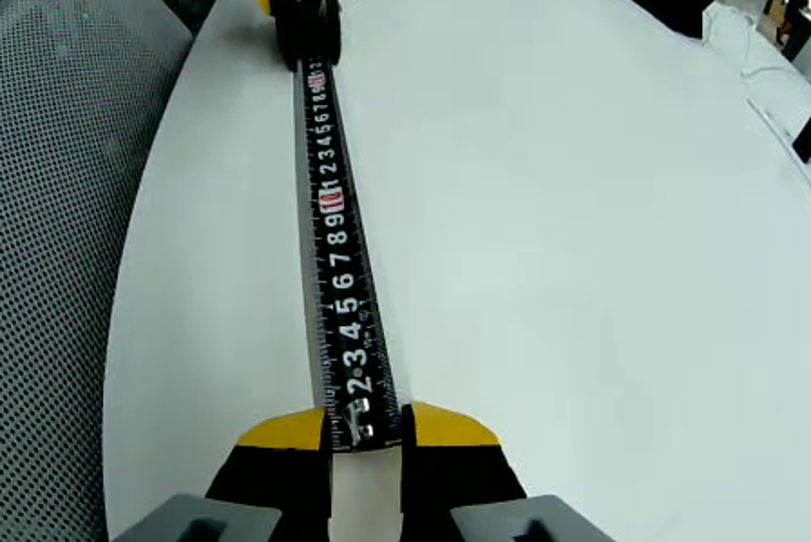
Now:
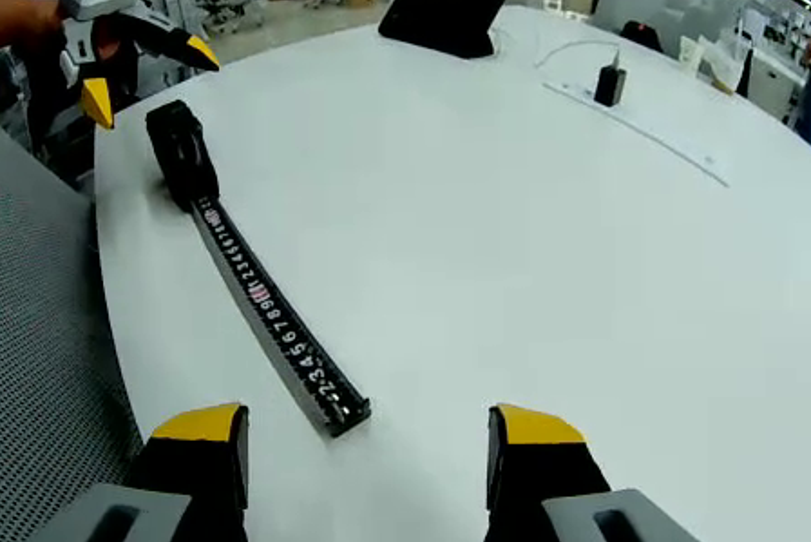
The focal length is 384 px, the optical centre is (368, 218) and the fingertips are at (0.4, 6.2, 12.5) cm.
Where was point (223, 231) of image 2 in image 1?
[322, 101]
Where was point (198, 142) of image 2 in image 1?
out of view
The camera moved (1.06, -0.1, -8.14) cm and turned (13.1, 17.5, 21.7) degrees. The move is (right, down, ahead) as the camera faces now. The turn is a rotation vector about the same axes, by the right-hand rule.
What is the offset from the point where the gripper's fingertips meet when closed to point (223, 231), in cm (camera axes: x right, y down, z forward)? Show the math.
In image 1: (322, 101)
Lens distortion: too large to triangulate
Depth by eye: about 27.8 cm
Right of the camera: about -11.0 cm
Down from the camera: about 1.0 cm
From the fingertips = (right, down, depth) - fingertips = (-11.0, 1.0, 27.8) - (0.4, 6.2, 12.5) = (-11.4, -5.2, 15.3) cm
Between the fingers? no
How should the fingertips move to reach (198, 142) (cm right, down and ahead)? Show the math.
In image 1: out of view, so can't triangulate
Depth by eye: about 30.5 cm
Right of the camera: about -14.7 cm
Down from the camera: about -6.6 cm
From the fingertips = (right, down, depth) - fingertips = (-14.7, -6.6, 30.5) - (0.4, 6.2, 12.5) = (-15.1, -12.8, 18.0) cm
Between the fingers? no
